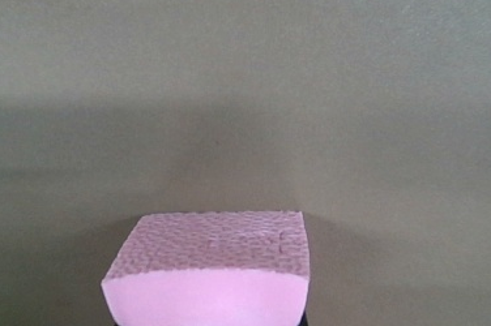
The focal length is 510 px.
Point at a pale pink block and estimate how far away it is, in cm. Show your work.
Pixel: (226, 273)
Opposite edges: (107, 274), (308, 274)
Span in pixels = 308 - 107 = 201 px
True span ≈ 5.4 cm
Distance from the camera = focal length · true span / span in pixels = 510 · 5.4 / 201 = 13.7 cm
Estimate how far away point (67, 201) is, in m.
0.194
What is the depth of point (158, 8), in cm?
17.7
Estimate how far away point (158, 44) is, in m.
0.180
